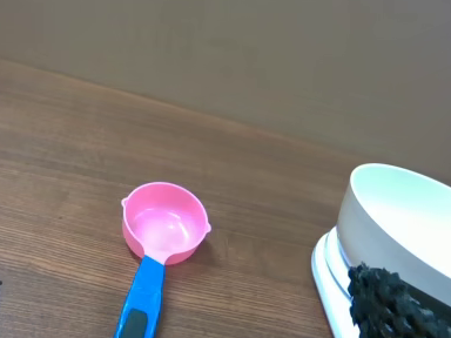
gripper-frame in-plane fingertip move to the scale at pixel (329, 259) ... right: 13.2 cm; down: 16.5 cm
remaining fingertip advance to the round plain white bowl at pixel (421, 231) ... 23.7 cm
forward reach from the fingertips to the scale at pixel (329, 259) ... 19.2 cm
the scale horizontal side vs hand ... right
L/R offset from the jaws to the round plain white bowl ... right: 24.1 cm
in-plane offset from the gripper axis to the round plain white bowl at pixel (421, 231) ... right: 24.1 cm; down: 17.0 cm
